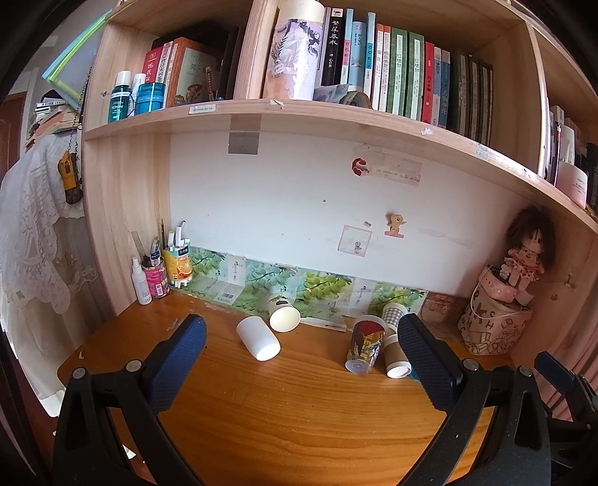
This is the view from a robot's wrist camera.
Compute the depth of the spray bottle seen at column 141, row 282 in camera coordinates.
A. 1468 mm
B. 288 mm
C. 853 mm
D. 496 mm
D. 496 mm
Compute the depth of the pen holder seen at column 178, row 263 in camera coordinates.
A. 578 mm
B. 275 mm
A. 578 mm
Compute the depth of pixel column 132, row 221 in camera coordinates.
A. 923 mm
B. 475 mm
B. 475 mm
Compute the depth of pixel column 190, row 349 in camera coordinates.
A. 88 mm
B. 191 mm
A. 88 mm
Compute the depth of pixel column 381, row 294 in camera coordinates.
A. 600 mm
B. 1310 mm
A. 600 mm
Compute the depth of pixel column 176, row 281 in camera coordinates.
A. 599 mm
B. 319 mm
A. 599 mm
